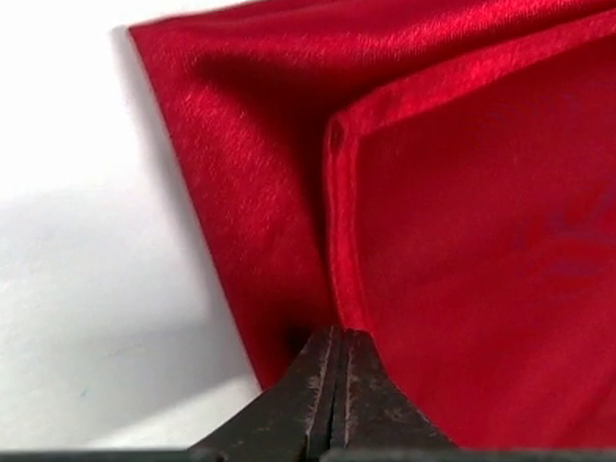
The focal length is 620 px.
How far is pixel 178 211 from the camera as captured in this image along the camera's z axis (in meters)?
0.129

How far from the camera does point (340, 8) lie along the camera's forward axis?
0.393ft

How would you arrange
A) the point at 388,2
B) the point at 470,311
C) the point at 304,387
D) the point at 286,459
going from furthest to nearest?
the point at 470,311
the point at 388,2
the point at 304,387
the point at 286,459

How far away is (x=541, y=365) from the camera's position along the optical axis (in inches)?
7.22

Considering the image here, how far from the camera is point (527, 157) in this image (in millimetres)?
152

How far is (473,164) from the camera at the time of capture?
146mm

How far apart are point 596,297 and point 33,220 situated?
0.508 ft

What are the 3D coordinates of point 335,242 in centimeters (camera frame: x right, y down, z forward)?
(0.6, 0.3, 13.6)

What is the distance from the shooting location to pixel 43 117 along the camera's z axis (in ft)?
0.373

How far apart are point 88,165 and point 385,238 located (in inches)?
2.55

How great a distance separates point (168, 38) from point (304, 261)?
53mm

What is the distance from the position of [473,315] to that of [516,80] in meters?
0.062

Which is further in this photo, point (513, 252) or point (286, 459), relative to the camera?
point (513, 252)

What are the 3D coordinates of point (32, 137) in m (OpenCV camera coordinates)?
(-0.048, -0.016, 0.114)

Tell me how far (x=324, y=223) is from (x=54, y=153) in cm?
5.4

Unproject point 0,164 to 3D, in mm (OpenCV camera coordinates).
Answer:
(-54, -12, 114)

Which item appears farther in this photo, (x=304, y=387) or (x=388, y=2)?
(x=388, y=2)

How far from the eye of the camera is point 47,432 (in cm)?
13.7

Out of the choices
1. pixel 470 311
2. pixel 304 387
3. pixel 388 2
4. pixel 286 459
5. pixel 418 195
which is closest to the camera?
pixel 286 459

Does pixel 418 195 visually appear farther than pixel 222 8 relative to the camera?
Yes

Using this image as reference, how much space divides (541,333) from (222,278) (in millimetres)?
101

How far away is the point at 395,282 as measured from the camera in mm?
149

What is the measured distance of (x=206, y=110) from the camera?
11.7cm
